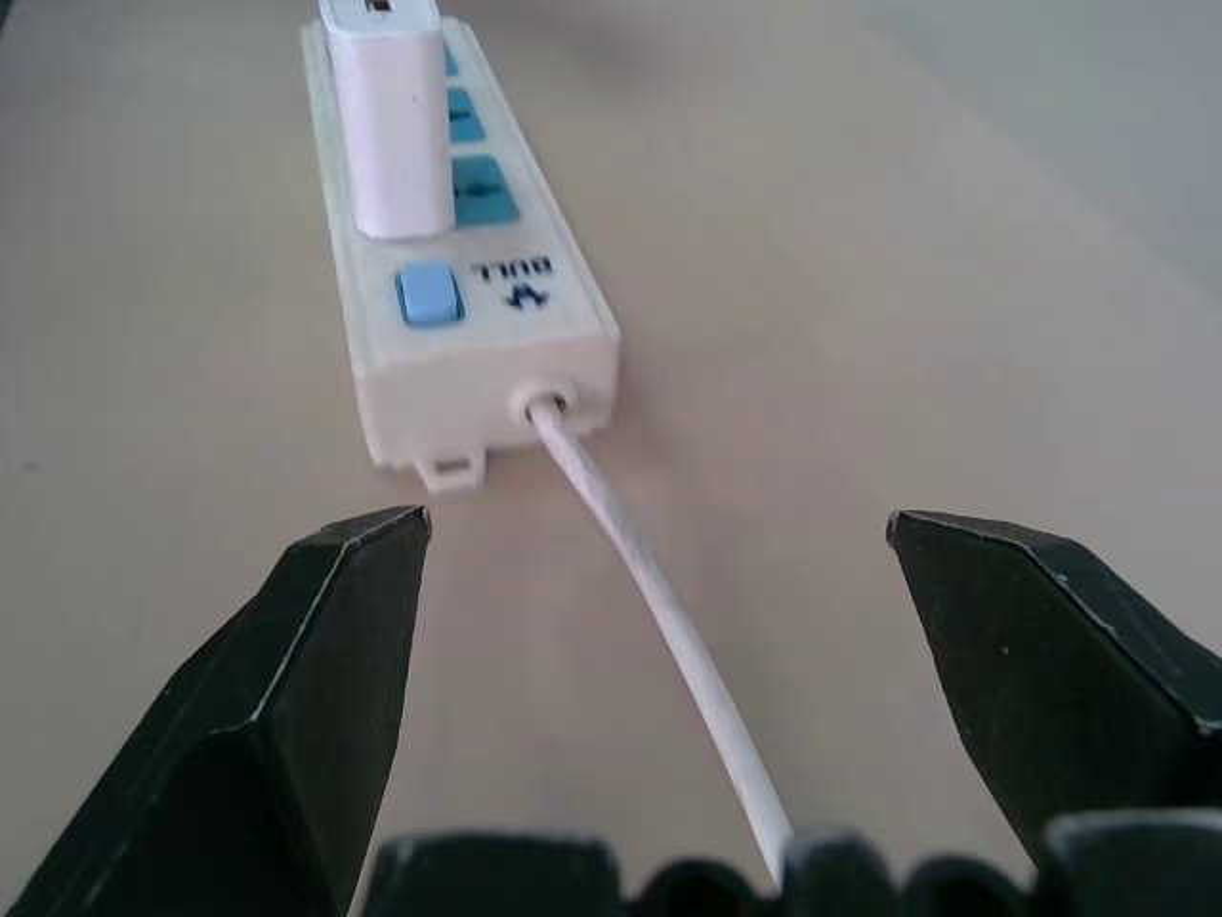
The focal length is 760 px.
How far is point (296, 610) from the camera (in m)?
0.067
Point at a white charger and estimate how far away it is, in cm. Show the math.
Position in the image: (388, 121)
Opposite edges: (342, 123), (448, 108)
Apparent size = sqrt((448 - 342)^2 + (123 - 108)^2) = 107 px
Real size ≈ 2.2 cm
Distance from the camera = focal length * real size / apparent size = 760 * 2.2 / 107 = 15.6 cm
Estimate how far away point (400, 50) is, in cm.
14.8
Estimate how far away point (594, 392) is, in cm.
17.6
